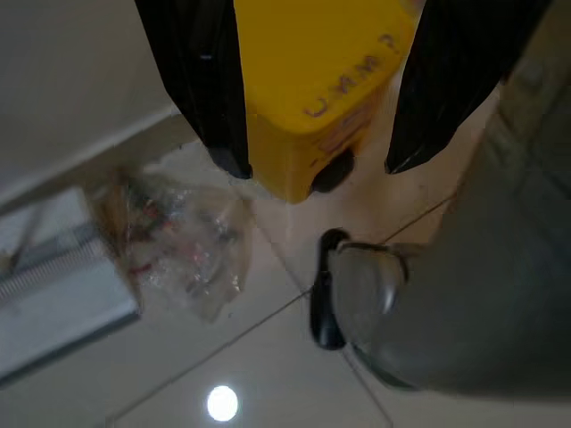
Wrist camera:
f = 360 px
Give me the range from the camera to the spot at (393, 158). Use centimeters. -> 10.8 centimeters.
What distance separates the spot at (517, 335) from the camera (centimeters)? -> 8.8 centimeters.
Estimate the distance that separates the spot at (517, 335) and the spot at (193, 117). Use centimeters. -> 9.5 centimeters.
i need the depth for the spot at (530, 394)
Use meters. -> 0.098 meters.
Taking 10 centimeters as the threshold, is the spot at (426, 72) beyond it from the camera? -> No.
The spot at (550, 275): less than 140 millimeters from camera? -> Yes.
